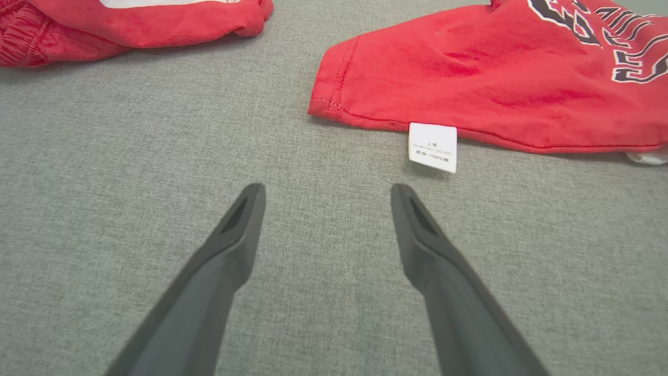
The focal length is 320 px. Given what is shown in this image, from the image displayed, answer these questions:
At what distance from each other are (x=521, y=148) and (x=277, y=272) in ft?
0.52

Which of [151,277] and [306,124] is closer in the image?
[151,277]

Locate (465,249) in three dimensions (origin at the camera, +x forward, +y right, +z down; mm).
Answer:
(155, 63, 29)

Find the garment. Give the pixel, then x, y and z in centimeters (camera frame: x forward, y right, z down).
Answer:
(518, 83), at (20.6, 12.1, -6.9)

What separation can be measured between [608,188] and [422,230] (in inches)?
6.42

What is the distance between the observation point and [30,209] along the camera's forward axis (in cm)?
14.3

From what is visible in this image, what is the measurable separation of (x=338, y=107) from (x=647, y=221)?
181 millimetres

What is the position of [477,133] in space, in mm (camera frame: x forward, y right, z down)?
(185, 84, -32)

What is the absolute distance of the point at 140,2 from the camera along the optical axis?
19.9cm

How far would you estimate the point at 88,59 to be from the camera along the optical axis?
0.20 metres

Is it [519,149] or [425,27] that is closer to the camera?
[519,149]

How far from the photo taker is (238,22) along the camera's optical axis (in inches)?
8.43

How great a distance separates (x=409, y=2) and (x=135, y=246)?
1.043ft

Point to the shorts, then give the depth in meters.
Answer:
(100, 6), 0.180 meters

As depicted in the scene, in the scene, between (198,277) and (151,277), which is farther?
(151,277)

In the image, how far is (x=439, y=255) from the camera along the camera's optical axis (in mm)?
78

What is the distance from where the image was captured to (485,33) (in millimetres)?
225

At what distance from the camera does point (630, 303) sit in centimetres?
15.0

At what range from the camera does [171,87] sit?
194 millimetres

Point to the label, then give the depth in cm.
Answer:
[433, 146], 17.3 cm
